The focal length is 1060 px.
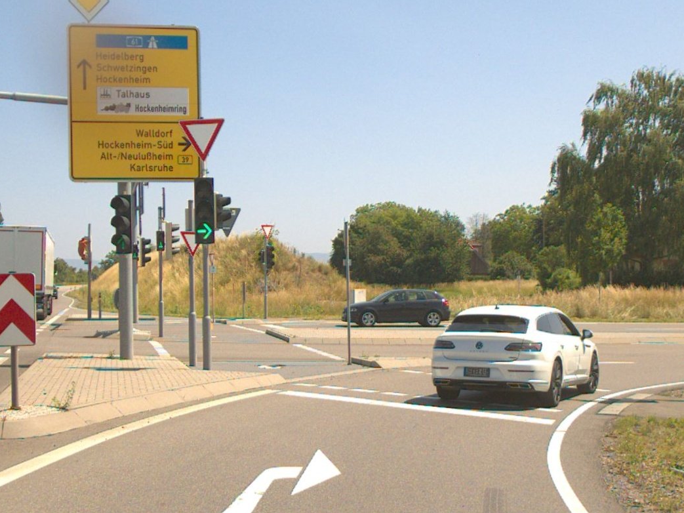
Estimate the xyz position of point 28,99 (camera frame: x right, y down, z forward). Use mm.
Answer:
(-6315, -3015, 21109)

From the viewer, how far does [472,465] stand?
9.63 m

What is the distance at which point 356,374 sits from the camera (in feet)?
67.3

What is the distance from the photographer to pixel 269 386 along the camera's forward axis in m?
17.7

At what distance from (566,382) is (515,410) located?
218 cm

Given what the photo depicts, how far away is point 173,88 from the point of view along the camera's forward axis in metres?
21.4

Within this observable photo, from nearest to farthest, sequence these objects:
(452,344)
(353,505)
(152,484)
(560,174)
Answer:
(353,505) → (152,484) → (452,344) → (560,174)

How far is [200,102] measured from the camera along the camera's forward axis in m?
21.6

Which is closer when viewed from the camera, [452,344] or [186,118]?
[452,344]

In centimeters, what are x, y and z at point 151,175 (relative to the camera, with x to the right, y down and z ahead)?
(-385, -157, 2131)

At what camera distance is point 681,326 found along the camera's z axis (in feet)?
138

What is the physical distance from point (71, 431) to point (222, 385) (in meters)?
5.25

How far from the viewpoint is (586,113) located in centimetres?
7743

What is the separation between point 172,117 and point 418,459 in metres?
13.0

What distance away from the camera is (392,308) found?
41289 mm

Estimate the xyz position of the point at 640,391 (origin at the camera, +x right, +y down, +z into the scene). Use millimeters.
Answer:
(5149, 2228, 18539)

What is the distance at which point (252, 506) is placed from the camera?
24.6 feet

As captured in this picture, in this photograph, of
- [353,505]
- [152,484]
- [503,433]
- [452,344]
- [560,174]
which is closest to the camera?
[353,505]

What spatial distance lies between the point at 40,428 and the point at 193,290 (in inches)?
2460

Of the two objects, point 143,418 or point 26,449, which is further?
point 143,418

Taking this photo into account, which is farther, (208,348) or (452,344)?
(208,348)

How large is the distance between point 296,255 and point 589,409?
62.2m

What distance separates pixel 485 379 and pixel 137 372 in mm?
6270
